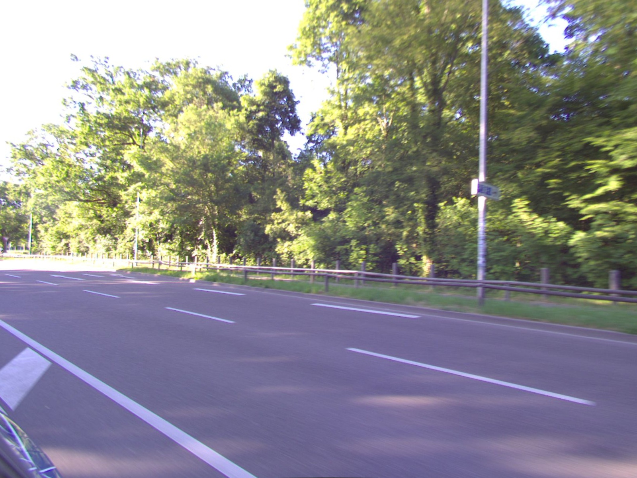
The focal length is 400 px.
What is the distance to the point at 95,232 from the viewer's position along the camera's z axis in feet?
168

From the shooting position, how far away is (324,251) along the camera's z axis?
19.3 metres

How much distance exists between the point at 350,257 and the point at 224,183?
14375 millimetres

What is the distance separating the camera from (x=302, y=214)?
21795mm

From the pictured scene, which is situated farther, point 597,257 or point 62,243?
point 62,243

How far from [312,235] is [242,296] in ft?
30.3

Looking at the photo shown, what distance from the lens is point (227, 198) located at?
85.7 ft

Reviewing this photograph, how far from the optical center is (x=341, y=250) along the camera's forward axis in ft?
62.0

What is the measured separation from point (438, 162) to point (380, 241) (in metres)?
7.09

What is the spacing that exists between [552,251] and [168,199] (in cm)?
2121

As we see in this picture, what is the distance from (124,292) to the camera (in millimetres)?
13401

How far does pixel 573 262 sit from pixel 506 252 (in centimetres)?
184

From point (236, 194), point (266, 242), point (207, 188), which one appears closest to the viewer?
point (266, 242)

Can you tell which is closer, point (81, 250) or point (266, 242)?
point (266, 242)

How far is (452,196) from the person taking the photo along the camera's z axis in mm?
14615

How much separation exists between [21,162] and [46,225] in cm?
932

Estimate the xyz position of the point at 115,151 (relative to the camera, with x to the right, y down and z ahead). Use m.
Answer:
(-18.30, -7.70, 36.45)

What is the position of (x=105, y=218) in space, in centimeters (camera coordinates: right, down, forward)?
(-2855, -263, 5415)

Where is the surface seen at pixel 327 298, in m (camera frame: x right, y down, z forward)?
(0.25, 1.64, 11.32)

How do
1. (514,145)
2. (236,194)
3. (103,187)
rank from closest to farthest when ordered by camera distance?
1. (514,145)
2. (236,194)
3. (103,187)

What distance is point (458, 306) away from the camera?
8.83 meters

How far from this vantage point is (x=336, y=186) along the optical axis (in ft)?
74.8

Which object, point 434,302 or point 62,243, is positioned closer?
point 434,302
